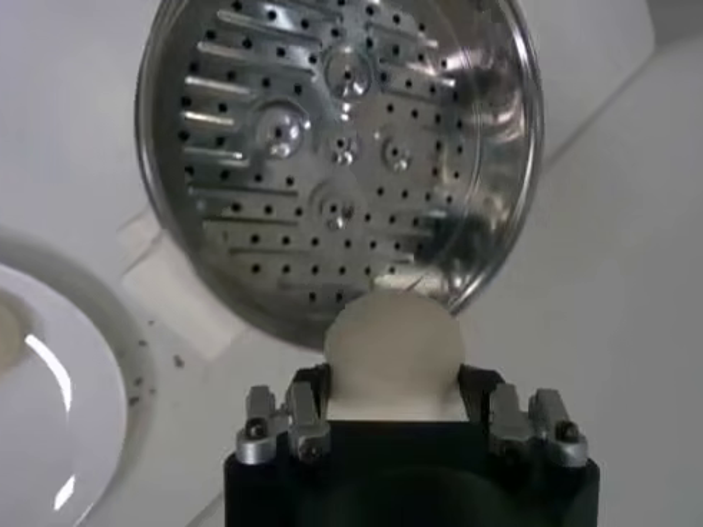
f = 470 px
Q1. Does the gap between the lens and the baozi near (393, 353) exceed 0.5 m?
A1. Nope.

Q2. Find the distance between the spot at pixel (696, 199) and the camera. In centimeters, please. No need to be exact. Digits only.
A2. 82

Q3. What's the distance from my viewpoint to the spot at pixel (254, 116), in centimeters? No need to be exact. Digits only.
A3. 35

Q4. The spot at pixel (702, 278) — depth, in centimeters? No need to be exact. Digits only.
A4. 86

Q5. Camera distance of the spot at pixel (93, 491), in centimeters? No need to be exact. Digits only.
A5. 47

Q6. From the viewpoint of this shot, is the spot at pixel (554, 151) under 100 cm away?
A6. Yep.

